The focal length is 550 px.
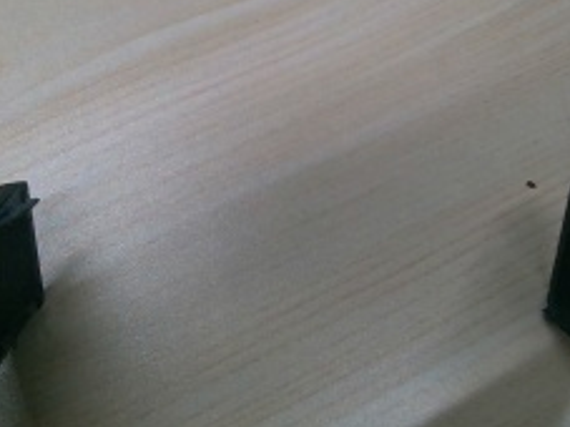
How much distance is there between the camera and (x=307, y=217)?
0.11 meters

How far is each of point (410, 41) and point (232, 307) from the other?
7.3cm

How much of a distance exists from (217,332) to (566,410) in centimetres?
6.0

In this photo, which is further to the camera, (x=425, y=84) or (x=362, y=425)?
(x=425, y=84)

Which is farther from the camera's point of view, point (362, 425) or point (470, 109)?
point (470, 109)

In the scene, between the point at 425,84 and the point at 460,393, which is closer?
the point at 460,393

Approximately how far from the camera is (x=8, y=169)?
0.345 ft

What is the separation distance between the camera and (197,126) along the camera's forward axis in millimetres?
112

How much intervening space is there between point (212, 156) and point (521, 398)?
2.78 inches

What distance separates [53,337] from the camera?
9.4cm

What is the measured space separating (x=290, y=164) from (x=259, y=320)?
0.03 metres

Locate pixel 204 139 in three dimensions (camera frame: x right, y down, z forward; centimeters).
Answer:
(-1.7, -1.5, 11.1)

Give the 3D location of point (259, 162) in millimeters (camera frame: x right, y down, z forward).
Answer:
(-5, -11, 110)

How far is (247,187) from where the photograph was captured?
0.11 metres

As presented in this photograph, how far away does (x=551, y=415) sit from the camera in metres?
0.10

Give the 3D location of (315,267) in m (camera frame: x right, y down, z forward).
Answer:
(0.005, 0.010, 0.103)

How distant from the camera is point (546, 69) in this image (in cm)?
12.5

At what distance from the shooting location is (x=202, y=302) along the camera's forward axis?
98mm

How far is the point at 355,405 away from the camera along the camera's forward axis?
9.4cm

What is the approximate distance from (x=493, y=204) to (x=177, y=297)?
0.06m

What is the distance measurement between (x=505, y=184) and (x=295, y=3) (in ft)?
0.21
